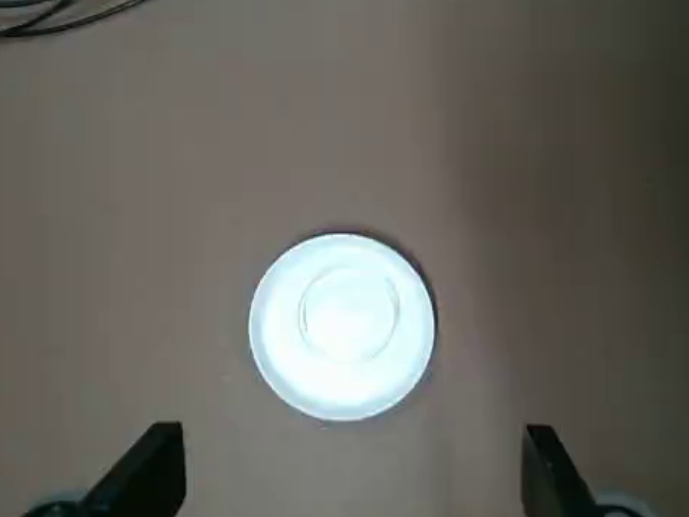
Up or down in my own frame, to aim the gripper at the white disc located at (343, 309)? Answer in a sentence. To aim directly at the white disc located at (343, 309), the end effector must shift, in its own frame, down.
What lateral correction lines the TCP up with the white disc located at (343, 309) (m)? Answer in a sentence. The arm's lateral step to align the jaws with the white disc located at (343, 309) is 0.043 meters left.
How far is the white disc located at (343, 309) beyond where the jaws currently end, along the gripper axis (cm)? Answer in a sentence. To be level with the white disc located at (343, 309), the gripper must still advance 42.5 centimeters.
